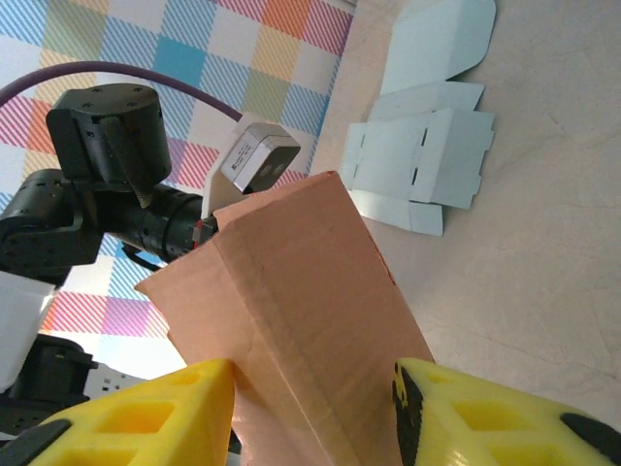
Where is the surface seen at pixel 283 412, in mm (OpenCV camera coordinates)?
(-5, 42, 91)

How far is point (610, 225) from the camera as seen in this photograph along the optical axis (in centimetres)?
26.3

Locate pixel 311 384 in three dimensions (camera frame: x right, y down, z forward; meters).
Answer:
(0.001, 0.034, 0.085)

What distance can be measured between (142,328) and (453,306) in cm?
65.8

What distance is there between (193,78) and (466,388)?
78.1 centimetres

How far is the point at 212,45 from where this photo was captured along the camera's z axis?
2.400 feet

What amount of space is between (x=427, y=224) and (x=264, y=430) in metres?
0.362

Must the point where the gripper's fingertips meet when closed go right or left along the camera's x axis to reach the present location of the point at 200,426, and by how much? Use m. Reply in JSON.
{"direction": "left", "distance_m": 0.020}

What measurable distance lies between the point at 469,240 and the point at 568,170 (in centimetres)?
10.7

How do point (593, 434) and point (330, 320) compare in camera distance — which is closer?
point (593, 434)

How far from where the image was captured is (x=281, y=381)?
3.37 inches

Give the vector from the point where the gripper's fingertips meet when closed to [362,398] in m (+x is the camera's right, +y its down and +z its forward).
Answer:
(0.012, 0.005, 0.001)

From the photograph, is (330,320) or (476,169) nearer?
(330,320)

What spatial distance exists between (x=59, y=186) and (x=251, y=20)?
592mm

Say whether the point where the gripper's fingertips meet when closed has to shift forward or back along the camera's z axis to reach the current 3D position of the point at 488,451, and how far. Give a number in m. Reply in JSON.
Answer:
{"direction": "back", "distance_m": 0.037}

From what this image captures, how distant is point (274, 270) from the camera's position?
0.084 m

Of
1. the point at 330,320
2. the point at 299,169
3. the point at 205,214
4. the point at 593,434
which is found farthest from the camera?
the point at 299,169

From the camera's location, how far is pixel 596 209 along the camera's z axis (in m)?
0.274

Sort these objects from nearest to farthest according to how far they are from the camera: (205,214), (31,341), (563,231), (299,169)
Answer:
(205,214) < (563,231) < (31,341) < (299,169)

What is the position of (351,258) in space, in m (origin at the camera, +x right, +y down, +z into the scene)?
(0.013, 0.007, 0.106)

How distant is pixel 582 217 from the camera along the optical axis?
0.281 metres

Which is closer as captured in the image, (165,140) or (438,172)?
(165,140)

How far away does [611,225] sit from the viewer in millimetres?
263

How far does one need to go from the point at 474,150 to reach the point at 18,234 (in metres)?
0.395

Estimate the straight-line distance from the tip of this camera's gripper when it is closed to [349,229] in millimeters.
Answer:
41

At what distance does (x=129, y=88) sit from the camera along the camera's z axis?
0.279 meters

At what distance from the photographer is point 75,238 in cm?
27.6
